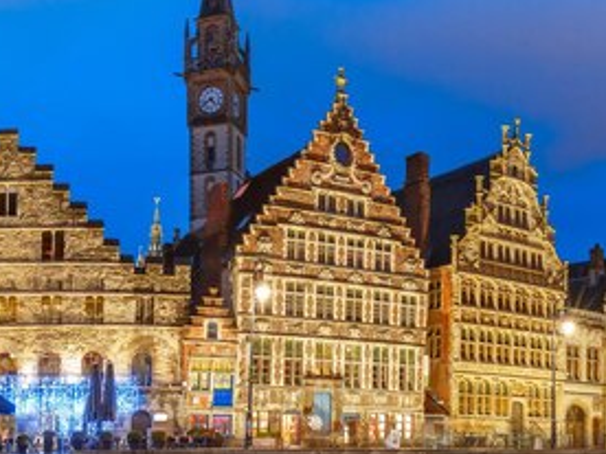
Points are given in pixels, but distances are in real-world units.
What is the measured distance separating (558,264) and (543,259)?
1.31m

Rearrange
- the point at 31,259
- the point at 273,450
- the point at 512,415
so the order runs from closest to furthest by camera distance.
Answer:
the point at 273,450 → the point at 31,259 → the point at 512,415

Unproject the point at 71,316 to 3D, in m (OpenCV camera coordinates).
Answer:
(-9.57, 3.76, 51.64)

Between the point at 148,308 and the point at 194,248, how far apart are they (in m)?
14.1

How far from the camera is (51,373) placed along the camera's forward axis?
51.4 metres

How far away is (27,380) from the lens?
168 feet

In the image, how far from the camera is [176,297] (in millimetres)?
52716

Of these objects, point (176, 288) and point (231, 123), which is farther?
point (231, 123)

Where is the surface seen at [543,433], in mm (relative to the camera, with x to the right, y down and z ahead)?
(12946, 11138, 64620)

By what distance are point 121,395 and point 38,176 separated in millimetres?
9867

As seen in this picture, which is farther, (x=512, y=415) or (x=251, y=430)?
(x=512, y=415)

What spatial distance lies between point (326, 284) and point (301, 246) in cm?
211

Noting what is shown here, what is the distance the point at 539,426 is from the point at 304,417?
16.2 metres

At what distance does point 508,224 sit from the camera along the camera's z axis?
63.8m

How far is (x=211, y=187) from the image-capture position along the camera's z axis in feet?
217

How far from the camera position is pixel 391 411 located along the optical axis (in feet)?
189

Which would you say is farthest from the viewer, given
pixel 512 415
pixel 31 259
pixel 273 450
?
pixel 512 415

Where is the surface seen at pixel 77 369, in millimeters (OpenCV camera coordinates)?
(-9281, 5935, 51430)

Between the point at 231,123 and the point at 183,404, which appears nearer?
the point at 183,404

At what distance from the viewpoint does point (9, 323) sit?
2033 inches

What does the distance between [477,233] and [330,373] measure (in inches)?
466

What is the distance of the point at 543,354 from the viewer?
214 feet

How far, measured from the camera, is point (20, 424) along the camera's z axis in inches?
1995
